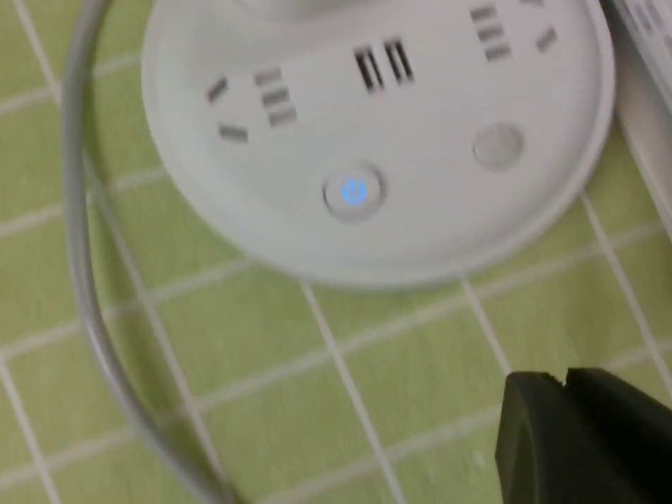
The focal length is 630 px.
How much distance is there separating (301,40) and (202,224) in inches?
2.50

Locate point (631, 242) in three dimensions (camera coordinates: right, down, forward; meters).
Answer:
(0.096, -0.003, 0.209)

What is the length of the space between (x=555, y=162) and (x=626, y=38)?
0.148ft

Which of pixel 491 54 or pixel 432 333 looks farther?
pixel 432 333

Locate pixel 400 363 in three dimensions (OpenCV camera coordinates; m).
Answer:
(0.020, 0.035, 0.200)

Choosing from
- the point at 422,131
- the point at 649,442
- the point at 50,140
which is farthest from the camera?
the point at 50,140

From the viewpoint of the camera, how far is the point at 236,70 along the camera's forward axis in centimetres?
17.2

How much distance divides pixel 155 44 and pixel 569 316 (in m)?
0.150

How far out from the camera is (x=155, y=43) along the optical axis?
17.2 cm

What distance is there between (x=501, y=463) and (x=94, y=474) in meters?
0.128

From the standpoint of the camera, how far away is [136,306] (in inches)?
7.65

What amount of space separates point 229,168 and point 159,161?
0.039m

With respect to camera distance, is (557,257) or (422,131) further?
(557,257)

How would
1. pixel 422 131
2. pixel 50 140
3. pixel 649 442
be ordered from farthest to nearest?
pixel 50 140 > pixel 422 131 > pixel 649 442

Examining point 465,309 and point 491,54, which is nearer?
point 491,54

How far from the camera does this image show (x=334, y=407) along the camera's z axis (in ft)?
0.647

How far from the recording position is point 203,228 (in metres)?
0.198

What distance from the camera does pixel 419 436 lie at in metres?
0.199

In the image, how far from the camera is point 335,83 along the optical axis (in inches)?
6.85

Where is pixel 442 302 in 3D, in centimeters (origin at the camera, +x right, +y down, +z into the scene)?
(3.4, 1.6, 20.3)

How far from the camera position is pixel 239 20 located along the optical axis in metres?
0.173

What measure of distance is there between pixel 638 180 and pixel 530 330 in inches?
2.39

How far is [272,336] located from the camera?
0.197 m
